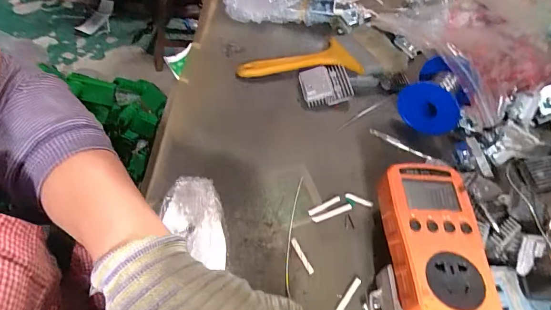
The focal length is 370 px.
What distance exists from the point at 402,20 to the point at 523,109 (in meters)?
0.178

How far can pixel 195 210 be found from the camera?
1.025 ft

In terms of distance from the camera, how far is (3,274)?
0.224m

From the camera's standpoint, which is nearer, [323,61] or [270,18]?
[323,61]

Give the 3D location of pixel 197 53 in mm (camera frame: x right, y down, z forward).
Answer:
(-94, -122, 444)

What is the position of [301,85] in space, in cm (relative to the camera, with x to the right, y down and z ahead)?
(2.9, -7.8, 41.6)

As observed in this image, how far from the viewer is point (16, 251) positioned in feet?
0.786

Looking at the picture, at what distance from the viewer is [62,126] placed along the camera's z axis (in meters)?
0.280

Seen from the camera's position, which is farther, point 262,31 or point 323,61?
point 262,31

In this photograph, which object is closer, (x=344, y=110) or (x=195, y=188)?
(x=195, y=188)

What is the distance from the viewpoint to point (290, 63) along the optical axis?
0.437 metres

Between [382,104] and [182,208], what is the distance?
0.253m

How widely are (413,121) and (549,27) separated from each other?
0.217 m

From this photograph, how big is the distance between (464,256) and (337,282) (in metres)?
0.103

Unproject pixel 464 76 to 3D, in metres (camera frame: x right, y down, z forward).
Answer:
(0.199, -0.083, 0.389)

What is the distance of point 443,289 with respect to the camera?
0.257 m

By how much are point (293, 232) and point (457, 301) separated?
5.49 inches

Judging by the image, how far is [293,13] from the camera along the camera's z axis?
48.3 centimetres

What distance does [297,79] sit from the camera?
1.405 ft

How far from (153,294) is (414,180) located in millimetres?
221

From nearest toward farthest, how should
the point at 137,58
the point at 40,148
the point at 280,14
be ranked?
the point at 40,148, the point at 280,14, the point at 137,58

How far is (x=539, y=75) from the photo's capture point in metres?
0.436

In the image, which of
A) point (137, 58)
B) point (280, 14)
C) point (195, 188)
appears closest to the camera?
point (195, 188)
